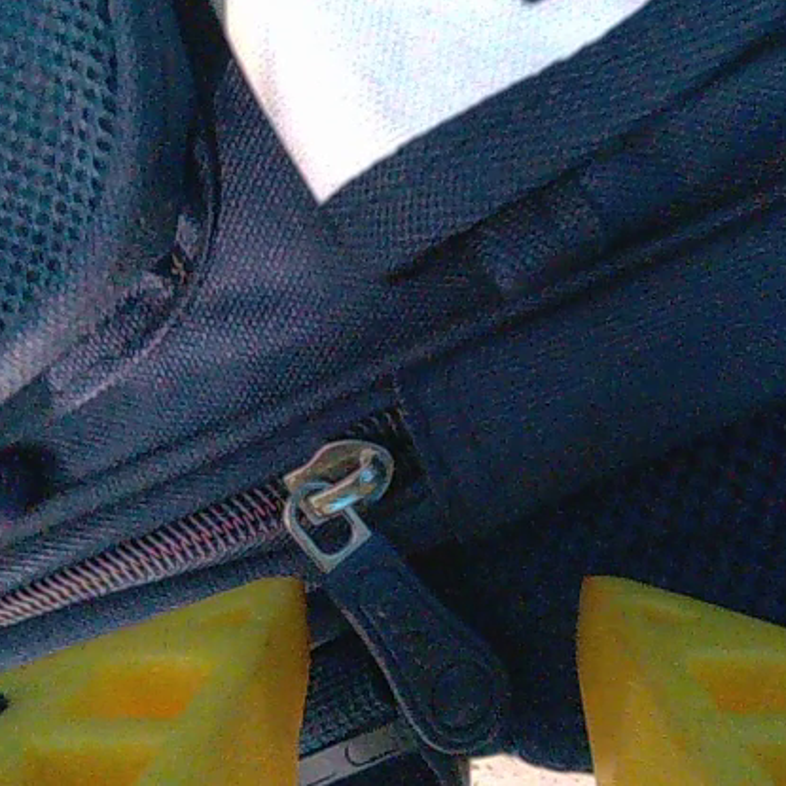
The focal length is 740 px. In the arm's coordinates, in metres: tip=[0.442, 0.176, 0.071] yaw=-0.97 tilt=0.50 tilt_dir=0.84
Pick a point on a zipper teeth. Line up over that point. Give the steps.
Zipper teeth: pixel (224, 531)
Going straight down, the gripper lands at: (444, 608)
Error right in the picture ≈ -0.031 m
Error up in the picture ≈ 0.009 m
Picture right, in the arm's axes = (cos(yaw), sin(yaw)) = (cos(-0.97), sin(-0.97)) = (0.565, -0.825)
Picture up, in the arm's axes = (-sin(yaw), cos(yaw)) = (0.825, 0.565)
Move = error right * picture right + error up * picture up = -0.031 * (0.565, -0.825) + 0.009 * (0.825, 0.565) = (-0.010, 0.031) m
New position = tip + move = (0.442, 0.176) + (-0.010, 0.031) = (0.432, 0.207) m
Distance to move = sqrt((-0.010)^2 + 0.031^2) = 0.033 m
Lined up to begin with (within 0.02 m)? 0.033 >= 0.02, so no
